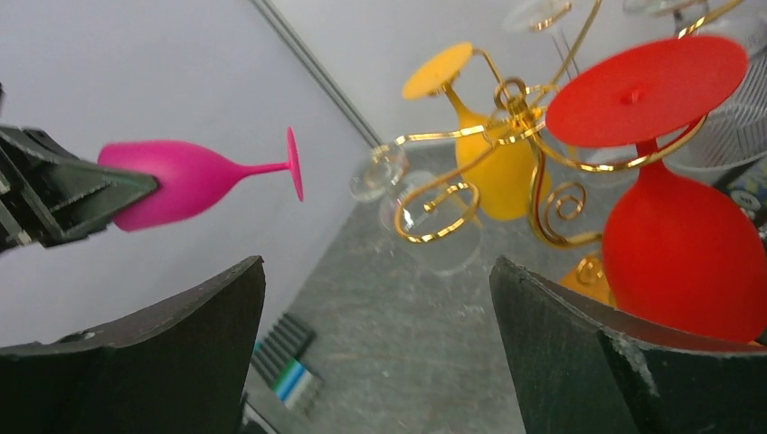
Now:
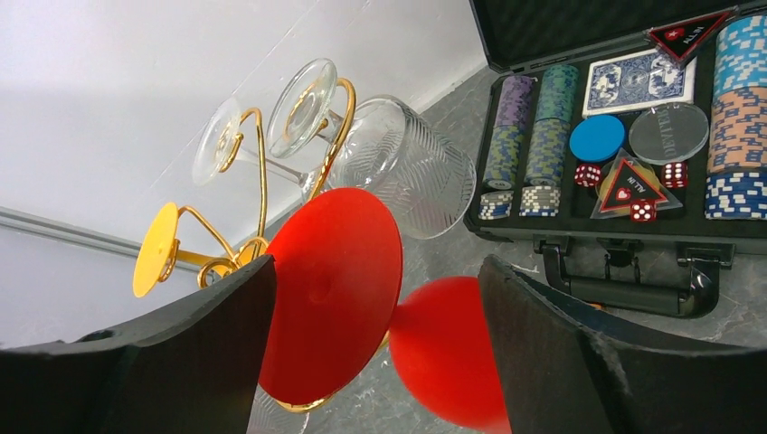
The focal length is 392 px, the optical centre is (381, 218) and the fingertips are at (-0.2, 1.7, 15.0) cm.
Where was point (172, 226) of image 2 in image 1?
[460, 61]
